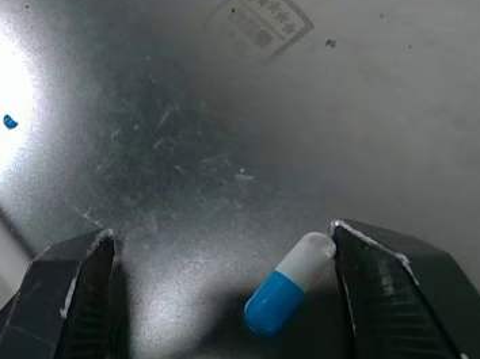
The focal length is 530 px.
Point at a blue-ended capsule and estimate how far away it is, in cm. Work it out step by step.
Location: (269, 309)
Edge pixels: (252, 330), (327, 236)
Apparent size = sqrt((327 - 252)^2 + (330 - 236)^2) = 120 px
Actual size ≈ 2.3 cm
Depth = focal length * actual size / apparent size = 530 * 2.3 / 120 = 10.2 cm
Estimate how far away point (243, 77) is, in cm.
11.7
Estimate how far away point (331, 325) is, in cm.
9.9
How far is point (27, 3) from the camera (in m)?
0.129
